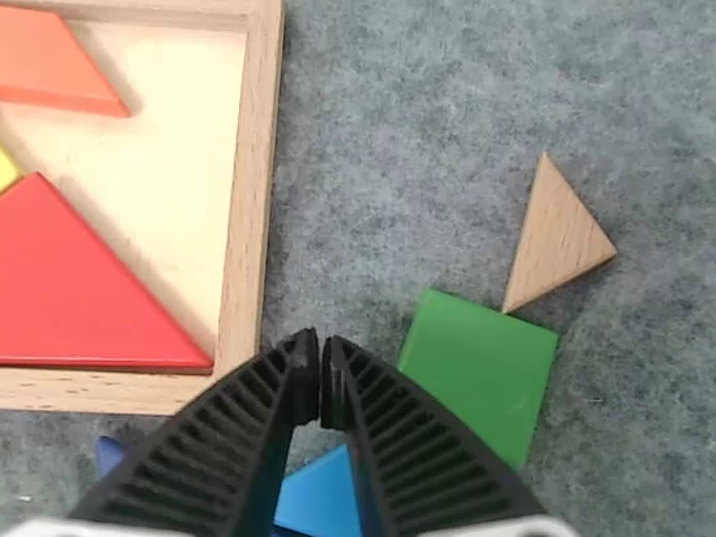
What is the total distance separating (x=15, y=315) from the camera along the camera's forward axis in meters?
0.145

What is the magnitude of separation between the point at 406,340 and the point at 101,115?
0.107m

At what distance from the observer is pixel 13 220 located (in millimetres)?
151

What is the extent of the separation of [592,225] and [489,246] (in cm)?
2.8

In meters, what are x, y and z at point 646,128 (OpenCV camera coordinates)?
(0.085, -0.041, 0.177)

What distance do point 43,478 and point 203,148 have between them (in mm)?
95

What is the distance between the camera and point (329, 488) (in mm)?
140

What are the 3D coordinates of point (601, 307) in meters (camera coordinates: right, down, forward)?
(0.066, 0.011, 0.164)

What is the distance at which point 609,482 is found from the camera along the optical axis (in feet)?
0.506

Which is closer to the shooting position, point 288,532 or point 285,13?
point 288,532

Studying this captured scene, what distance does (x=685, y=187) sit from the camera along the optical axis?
17.3cm

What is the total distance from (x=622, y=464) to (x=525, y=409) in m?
0.032

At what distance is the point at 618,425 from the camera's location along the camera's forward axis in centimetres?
15.8

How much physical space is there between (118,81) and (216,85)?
0.028 metres

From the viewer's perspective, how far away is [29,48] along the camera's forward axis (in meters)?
0.162

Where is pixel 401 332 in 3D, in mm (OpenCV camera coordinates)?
(12, 17, 162)

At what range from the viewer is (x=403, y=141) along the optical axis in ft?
0.573

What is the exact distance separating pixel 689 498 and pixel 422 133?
0.119 meters

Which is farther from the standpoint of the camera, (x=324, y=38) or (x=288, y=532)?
(x=324, y=38)

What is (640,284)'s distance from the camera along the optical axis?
0.166 m
